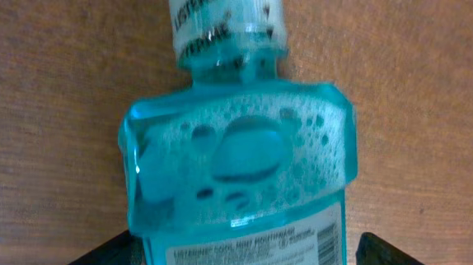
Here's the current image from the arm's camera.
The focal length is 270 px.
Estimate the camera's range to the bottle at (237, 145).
0.064 m

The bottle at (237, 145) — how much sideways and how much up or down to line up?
left 0.002 m, then up 0.045 m

